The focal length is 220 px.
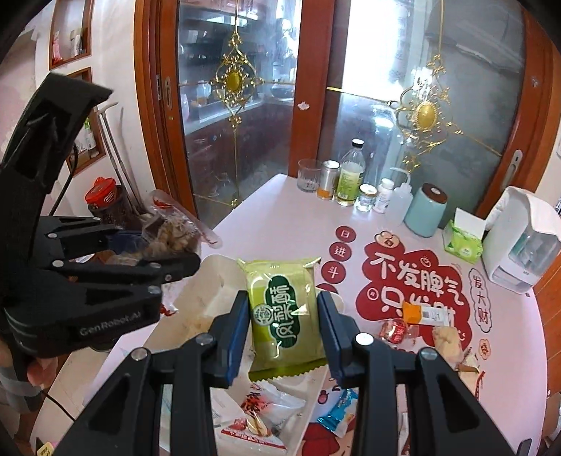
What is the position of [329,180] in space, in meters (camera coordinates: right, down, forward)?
(0.142, -0.141, 0.632)

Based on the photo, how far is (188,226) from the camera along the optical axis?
6.21 inches

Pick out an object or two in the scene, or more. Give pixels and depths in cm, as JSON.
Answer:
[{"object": "pink table", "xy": [283, 221], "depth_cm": 58.1}, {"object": "orange sachet", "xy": [425, 314], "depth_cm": 36.2}, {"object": "green pillow-pack pastry", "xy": [283, 305], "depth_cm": 10.8}, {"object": "red candy", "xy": [395, 330], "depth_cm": 33.0}]

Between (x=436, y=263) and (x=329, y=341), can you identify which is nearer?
(x=329, y=341)

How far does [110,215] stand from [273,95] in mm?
1007

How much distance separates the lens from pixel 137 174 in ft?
3.697

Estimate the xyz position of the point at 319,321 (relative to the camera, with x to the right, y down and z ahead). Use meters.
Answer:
(0.020, 0.047, 0.105)

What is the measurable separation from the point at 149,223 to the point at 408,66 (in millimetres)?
679

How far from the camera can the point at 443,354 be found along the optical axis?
0.282 meters

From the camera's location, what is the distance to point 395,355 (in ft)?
0.219

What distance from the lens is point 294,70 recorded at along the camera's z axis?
22.54 inches

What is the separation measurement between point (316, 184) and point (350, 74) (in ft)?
1.181

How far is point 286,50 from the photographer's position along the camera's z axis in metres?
0.538

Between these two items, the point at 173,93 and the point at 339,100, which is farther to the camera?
the point at 173,93

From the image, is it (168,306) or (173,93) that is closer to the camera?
(168,306)

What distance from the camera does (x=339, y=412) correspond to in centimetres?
23.5

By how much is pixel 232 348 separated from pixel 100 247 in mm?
135

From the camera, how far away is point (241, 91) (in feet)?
2.256
